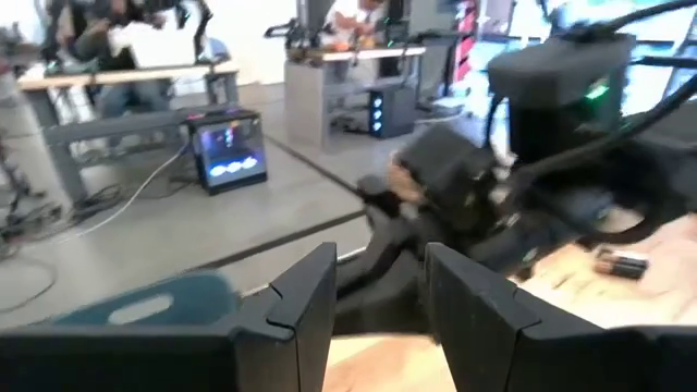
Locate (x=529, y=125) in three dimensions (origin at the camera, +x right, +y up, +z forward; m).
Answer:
(0.102, 0.042, 0.202)

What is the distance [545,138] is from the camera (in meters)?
0.20

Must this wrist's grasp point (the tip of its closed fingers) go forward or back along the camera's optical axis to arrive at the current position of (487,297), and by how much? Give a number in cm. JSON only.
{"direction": "back", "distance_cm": 4.0}

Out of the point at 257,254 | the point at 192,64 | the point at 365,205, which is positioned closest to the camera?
the point at 365,205

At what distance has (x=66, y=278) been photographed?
172.8 cm

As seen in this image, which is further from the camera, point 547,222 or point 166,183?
point 166,183

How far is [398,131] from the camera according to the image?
143.94 inches

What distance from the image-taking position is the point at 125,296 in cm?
29.2

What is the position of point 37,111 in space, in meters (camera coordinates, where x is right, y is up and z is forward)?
(-1.877, 0.523, 2.081)

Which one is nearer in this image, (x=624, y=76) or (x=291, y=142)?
(x=624, y=76)

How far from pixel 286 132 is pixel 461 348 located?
3929 mm

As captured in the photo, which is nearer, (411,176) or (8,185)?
(411,176)

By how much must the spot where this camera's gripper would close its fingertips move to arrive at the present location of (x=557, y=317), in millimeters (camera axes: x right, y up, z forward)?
(26, -2, -48)

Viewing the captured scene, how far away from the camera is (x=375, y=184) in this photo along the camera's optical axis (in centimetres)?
27.1

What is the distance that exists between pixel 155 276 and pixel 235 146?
43.90 inches

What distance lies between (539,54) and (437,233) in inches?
4.66

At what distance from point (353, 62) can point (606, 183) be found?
10.971 feet

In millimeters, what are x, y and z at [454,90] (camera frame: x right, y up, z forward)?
(1335, 1410, 4578)

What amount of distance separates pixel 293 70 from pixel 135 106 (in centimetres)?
143.2

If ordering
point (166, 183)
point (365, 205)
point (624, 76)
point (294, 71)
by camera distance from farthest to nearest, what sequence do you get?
point (294, 71)
point (166, 183)
point (365, 205)
point (624, 76)

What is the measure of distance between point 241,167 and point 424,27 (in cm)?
267.3

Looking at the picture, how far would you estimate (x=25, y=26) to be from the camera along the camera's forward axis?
8.017 ft

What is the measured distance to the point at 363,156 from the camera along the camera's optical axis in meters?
3.17

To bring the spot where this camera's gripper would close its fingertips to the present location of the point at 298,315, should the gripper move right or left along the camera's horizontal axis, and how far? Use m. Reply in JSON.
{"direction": "left", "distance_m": 0.020}

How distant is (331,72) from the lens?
10.738 feet

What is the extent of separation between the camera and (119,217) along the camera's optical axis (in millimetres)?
2265

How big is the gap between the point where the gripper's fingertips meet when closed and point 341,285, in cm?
11.2
